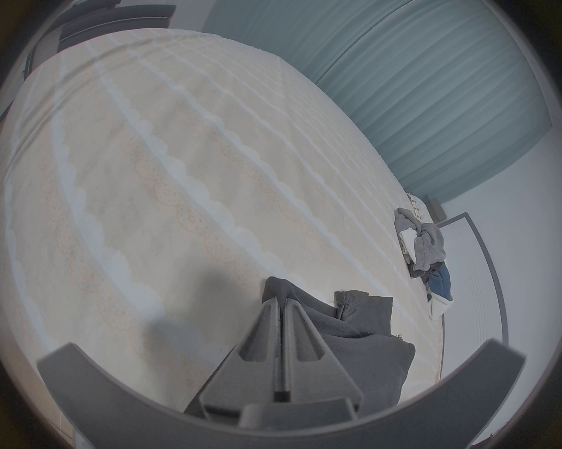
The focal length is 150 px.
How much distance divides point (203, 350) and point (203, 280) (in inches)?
1.78

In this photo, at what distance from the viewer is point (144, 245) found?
0.246 feet

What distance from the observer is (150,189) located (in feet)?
0.290

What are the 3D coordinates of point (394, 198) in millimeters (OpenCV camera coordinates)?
(491, -113, 553)

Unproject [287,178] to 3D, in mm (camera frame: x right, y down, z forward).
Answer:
(8, -55, 176)

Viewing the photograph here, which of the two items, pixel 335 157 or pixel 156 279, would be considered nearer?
pixel 156 279

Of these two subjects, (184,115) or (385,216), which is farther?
(385,216)

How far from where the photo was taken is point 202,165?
0.120 m

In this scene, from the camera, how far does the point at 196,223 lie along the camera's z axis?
0.101m

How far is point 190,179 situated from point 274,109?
9.07 inches

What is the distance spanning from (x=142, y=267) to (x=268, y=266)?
0.089 m

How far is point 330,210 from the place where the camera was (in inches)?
7.98

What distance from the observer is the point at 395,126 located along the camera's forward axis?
0.962 meters

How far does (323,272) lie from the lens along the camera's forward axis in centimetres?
15.1

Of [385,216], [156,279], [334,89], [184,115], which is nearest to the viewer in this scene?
[156,279]

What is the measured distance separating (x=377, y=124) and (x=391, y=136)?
0.531ft

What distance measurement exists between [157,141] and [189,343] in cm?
15.9

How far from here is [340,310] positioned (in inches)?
5.26

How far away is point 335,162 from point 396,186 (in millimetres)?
769

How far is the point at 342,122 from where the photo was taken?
23.48 inches

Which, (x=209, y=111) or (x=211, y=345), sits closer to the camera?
(x=211, y=345)

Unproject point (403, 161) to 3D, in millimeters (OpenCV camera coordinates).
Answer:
(1153, -595, 1111)

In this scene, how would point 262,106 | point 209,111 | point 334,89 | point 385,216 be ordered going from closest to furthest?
point 209,111, point 262,106, point 385,216, point 334,89
